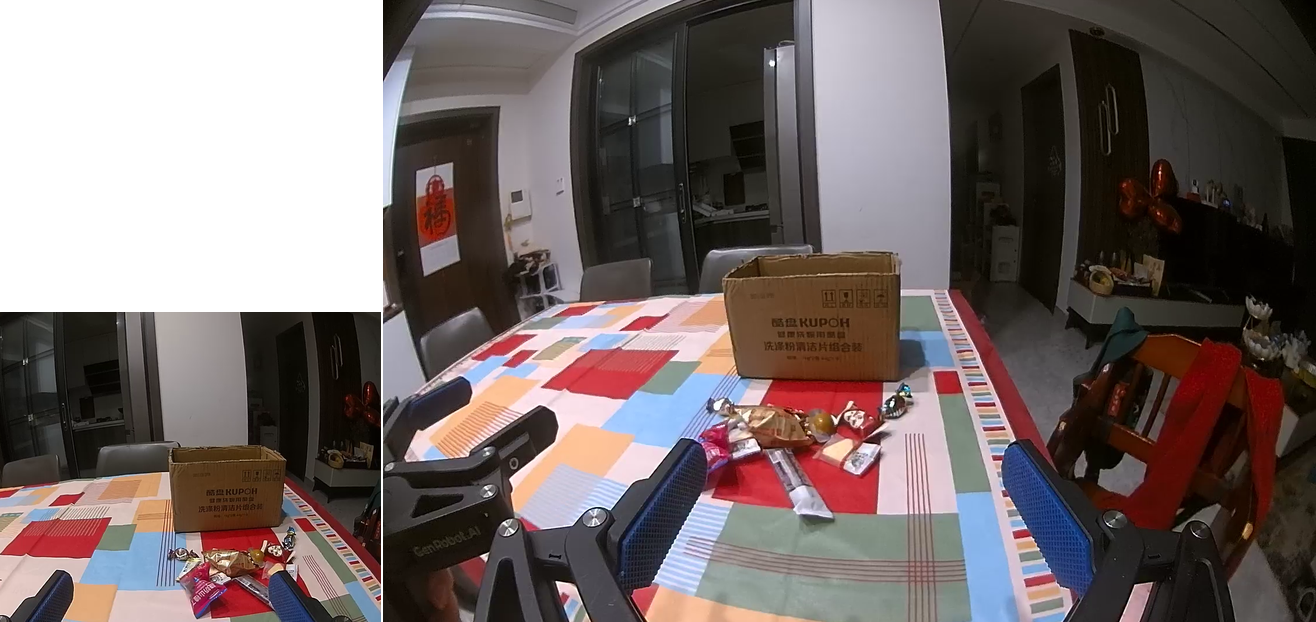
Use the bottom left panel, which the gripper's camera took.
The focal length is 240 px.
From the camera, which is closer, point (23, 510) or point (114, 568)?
point (114, 568)

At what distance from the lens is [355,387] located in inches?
87.07

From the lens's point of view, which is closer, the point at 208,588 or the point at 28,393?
the point at 208,588

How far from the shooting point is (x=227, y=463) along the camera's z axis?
1.449ft

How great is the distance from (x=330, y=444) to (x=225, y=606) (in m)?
2.73

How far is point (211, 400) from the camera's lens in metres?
1.59

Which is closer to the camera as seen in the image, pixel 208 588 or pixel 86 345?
pixel 208 588

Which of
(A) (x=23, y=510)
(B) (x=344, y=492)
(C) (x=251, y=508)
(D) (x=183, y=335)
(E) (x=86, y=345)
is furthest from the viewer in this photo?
(E) (x=86, y=345)

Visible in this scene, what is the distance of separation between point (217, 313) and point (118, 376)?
253.7 cm

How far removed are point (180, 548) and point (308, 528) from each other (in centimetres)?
29.5

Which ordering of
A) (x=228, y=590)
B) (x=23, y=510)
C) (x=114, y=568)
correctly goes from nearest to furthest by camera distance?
(x=228, y=590)
(x=114, y=568)
(x=23, y=510)

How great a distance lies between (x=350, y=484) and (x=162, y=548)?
99.42 inches

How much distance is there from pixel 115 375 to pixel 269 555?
12.440ft

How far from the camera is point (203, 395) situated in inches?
62.11

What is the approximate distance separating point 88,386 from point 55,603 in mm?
4139

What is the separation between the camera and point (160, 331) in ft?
4.72

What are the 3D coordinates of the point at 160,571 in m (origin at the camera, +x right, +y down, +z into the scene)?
(-0.050, 0.174, 0.368)

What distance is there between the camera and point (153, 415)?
1.60 m

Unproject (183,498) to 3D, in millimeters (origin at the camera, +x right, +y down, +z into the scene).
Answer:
(-13, 61, 459)

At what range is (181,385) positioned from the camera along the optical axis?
1553mm

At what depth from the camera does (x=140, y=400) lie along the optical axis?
5.598 ft

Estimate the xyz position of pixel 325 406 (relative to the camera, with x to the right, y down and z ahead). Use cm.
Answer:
(153.4, -74.4, 234.3)

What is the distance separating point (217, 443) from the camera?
5.490 feet
